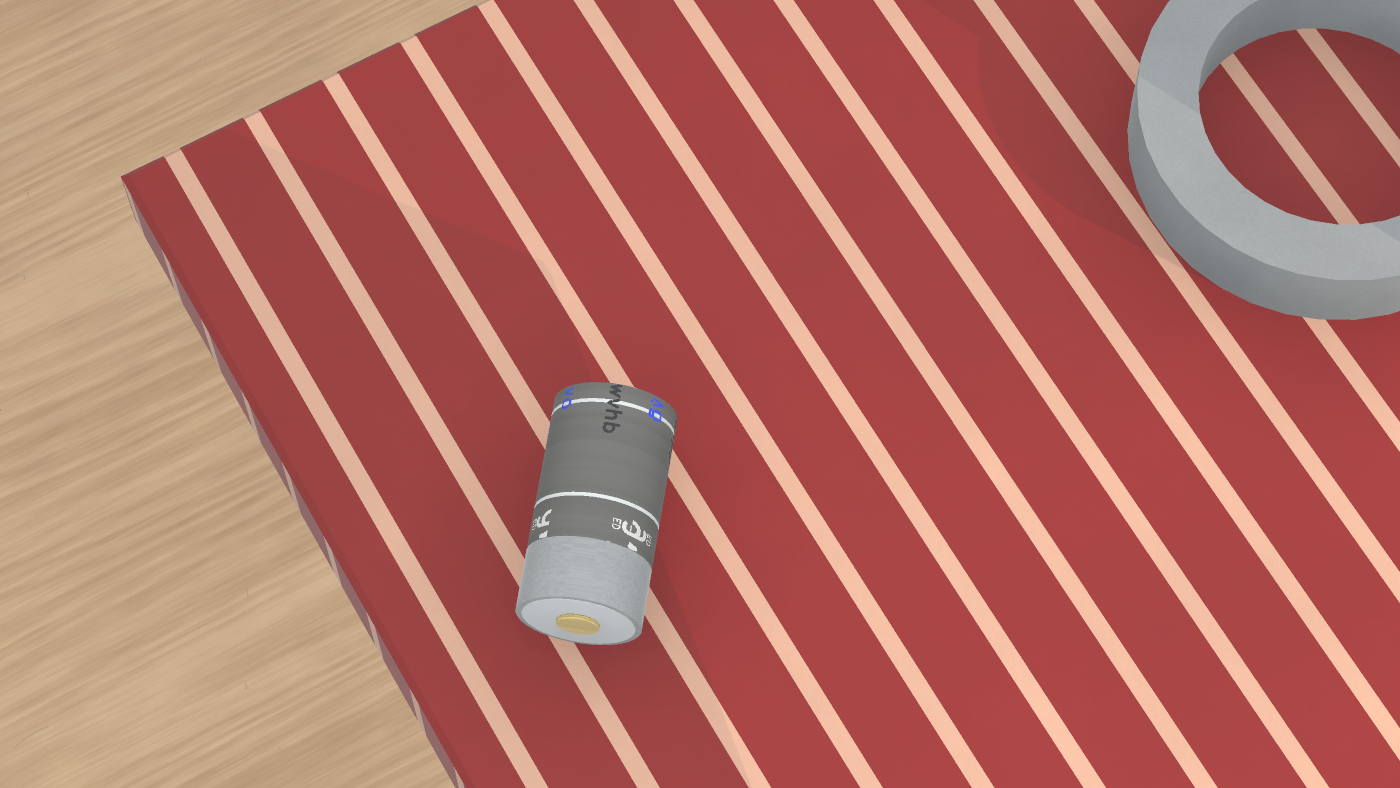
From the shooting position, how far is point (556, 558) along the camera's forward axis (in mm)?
851

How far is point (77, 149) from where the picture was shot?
1743 mm

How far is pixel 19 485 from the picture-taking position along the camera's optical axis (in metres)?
1.663

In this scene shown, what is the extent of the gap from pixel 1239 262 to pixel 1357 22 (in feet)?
0.304

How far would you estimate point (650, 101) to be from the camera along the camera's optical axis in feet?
3.095

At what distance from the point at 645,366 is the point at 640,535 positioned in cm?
6.6

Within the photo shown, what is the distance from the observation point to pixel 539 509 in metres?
0.864

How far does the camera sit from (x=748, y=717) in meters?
0.865

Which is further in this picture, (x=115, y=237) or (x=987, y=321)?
(x=115, y=237)

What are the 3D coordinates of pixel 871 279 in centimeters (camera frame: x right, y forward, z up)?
(4.7, 91.9, 3.2)

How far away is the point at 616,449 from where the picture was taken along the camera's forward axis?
0.862 meters

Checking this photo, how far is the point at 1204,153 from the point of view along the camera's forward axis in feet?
2.978

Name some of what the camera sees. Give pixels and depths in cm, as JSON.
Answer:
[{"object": "battery", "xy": [597, 514], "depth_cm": 85.4}]

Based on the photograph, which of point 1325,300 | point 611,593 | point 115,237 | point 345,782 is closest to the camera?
point 611,593

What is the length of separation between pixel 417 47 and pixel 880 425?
17.5cm

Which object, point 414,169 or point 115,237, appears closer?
point 414,169

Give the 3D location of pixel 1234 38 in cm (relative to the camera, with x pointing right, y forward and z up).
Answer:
(15.0, 94.0, 10.0)

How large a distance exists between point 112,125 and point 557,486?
0.943m
